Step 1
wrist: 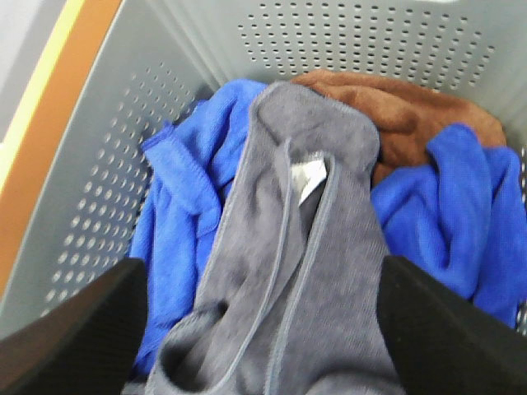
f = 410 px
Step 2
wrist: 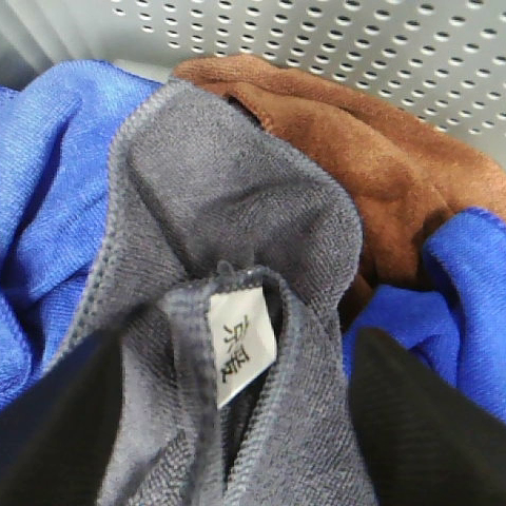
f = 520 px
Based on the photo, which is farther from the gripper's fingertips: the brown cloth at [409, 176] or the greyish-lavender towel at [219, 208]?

The brown cloth

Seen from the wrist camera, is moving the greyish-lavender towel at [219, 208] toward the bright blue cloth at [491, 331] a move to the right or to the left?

Right

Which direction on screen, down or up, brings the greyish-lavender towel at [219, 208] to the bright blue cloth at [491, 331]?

Down

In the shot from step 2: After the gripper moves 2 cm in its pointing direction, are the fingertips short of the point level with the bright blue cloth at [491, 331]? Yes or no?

Yes

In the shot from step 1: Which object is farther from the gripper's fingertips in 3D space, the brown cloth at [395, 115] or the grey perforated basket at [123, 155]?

The brown cloth

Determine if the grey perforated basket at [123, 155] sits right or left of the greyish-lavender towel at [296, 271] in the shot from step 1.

Left

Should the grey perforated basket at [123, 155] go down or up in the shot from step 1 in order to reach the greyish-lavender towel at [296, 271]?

Down

